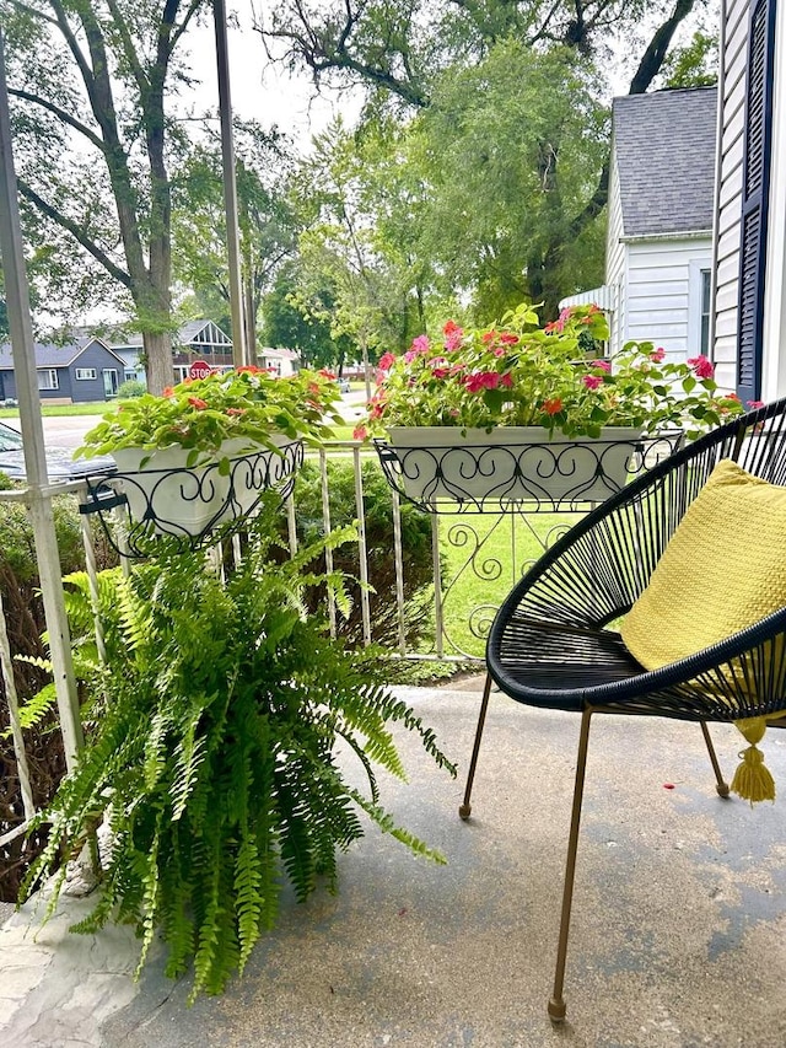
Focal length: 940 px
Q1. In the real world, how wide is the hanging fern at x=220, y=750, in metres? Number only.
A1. 0.704

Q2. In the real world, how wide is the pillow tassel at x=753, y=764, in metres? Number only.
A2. 0.038

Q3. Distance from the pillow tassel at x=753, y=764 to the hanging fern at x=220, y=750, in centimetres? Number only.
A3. 75.7

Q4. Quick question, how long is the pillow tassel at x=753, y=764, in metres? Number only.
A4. 0.124

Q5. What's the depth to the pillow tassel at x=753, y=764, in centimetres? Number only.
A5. 132.3

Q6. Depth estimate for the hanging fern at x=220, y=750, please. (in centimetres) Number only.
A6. 136.8

